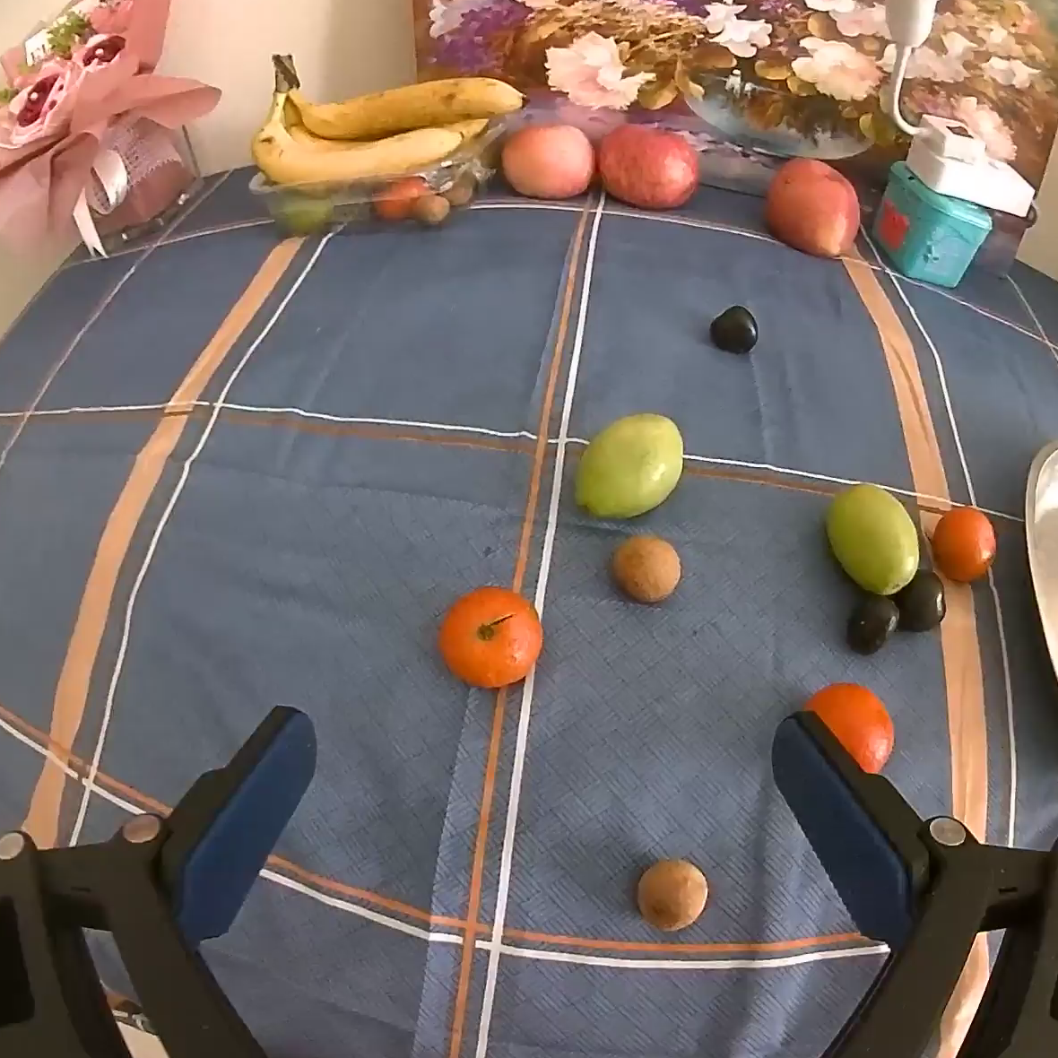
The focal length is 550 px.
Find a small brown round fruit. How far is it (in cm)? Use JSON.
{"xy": [672, 896], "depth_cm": 15.5}
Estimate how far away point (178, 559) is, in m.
0.232
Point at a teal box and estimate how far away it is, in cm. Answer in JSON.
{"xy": [931, 236], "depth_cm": 29.8}
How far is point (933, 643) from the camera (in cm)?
20.7
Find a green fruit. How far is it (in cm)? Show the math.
Pixel: (631, 466)
Edges: (578, 466), (681, 466)
Span in the image = 681 - 578 = 103 px
Actual span ~ 4.3 cm
Distance from the camera = focal length * actual span / span in the image = 550 * 4.3 / 103 = 23.0 cm
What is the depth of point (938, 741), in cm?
18.6
